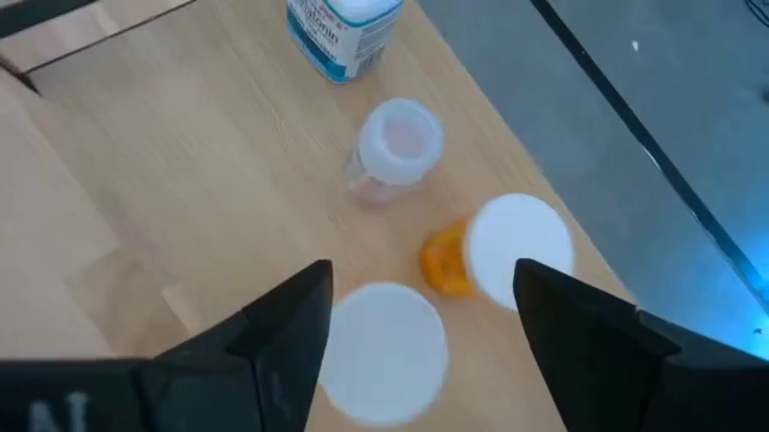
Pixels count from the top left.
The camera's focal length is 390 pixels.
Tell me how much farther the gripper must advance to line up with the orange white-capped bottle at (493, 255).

Roughly 1.4 inches.

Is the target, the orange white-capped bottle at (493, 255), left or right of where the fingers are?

Right, I think.

